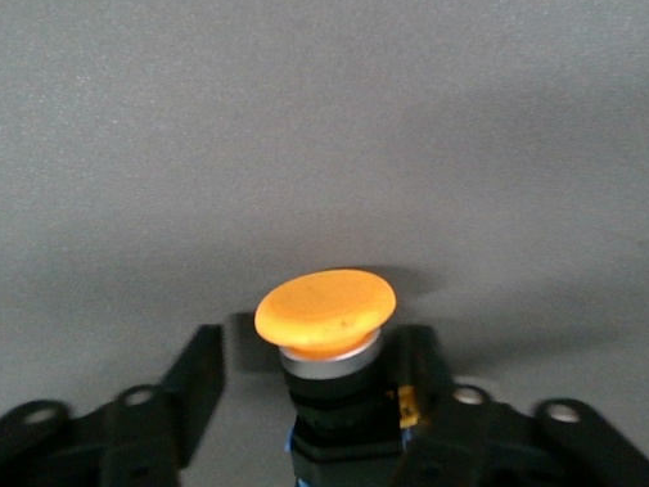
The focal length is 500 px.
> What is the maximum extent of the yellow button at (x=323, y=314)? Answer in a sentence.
It's 37 millimeters long.
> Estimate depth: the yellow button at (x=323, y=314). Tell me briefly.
Around 130 millimeters.
